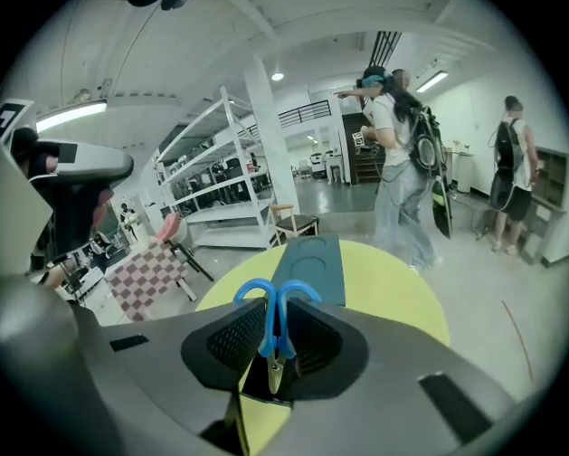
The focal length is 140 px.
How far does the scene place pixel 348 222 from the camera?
1712 millimetres

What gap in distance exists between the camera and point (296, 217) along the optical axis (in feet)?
5.225

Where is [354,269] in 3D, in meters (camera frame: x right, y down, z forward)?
(0.193, 0.114, 0.346)

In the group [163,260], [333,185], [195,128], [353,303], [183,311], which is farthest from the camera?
[333,185]

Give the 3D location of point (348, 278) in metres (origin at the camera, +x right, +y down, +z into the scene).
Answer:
(0.168, 0.131, 0.325)

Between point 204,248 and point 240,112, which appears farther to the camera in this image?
point 204,248

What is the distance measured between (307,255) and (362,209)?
5.487ft

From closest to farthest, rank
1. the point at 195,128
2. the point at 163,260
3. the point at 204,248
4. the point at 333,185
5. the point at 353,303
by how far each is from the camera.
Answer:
the point at 353,303
the point at 163,260
the point at 195,128
the point at 204,248
the point at 333,185

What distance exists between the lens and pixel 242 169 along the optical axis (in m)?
1.310

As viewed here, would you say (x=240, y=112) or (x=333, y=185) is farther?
(x=333, y=185)

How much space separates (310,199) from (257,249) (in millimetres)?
1395

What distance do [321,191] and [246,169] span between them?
6.973 feet

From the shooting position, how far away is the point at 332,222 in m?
1.796

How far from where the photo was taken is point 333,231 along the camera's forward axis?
1854 mm

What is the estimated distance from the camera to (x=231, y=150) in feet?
5.424

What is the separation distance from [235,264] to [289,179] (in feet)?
4.407

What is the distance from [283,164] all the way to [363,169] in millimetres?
2552

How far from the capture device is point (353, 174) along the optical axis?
114.83 inches

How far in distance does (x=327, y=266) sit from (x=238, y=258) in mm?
1755

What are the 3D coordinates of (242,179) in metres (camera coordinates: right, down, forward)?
(-0.437, -0.512, 1.350)

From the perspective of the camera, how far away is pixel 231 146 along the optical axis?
1.390 m

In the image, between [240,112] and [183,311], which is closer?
[183,311]

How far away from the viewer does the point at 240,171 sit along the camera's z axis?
2.414m
